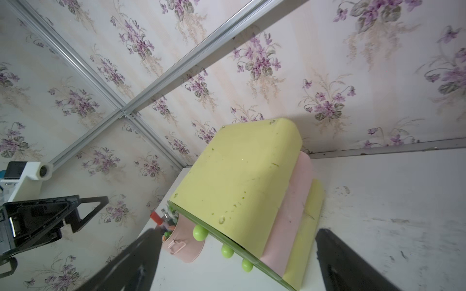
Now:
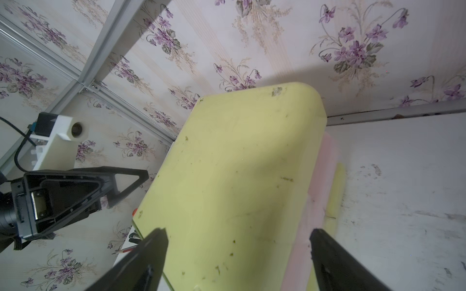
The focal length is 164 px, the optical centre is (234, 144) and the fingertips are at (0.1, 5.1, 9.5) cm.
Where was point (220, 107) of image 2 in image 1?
[236, 132]
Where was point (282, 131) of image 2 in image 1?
[274, 141]
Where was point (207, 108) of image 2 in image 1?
[227, 131]
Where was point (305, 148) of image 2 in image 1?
[286, 152]
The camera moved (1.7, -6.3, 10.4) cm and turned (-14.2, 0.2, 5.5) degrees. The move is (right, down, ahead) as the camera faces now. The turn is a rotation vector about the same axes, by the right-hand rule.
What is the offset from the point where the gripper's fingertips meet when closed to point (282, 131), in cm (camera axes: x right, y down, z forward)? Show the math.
In image 1: (274, 141)
Lens distortion: small
Corrected for the turn = (274, 141) rotated by (14.2, -0.2, -5.5) degrees = (272, 95)
Parallax in y = 95 - 131 = -36 px
Pixels from centre = 95 - 144 = -49 px
Depth = (focal length × move down - pixels from centre × move ahead) / parallax = (164 × (-6.3) - (-49) × 10.4) / (-36) = (-1033.2 - (-509.6)) / (-36) = -523.6 / (-36) = 14.5 cm
Right of the camera = (x - centre x) × depth / focal length = (282 - 234) × 14.5 / 164 = 4.2 cm
Down from the camera = (y - centre y) × depth / focal length = (131 - 144) × 14.5 / 164 = -1.1 cm
From the fingertips = (right, down, depth) - fingertips = (4.2, -1.1, 14.5) - (0.1, 5.1, 9.5) = (4.1, -6.2, 5.0) cm
Between the fingers? no
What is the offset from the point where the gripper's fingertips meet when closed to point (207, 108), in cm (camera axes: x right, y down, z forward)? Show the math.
In image 1: (227, 131)
Lens distortion: small
Corrected for the turn = (227, 131) rotated by (14.2, -0.2, -5.5) degrees = (223, 89)
Parallax in y = 89 - 108 = -19 px
Pixels from centre = 89 - 144 = -55 px
Depth = (focal length × move down - pixels from centre × move ahead) / parallax = (164 × (-6.3) - (-55) × 10.4) / (-19) = (-1033.2 - (-572)) / (-19) = -461.2 / (-19) = 24.3 cm
Right of the camera ≈ -4.0 cm
Down from the camera ≈ -5.0 cm
From the fingertips = (right, down, depth) - fingertips = (-4.0, -5.0, 24.3) - (0.1, 5.1, 9.5) = (-4.1, -10.1, 14.8) cm
Between the fingers? no
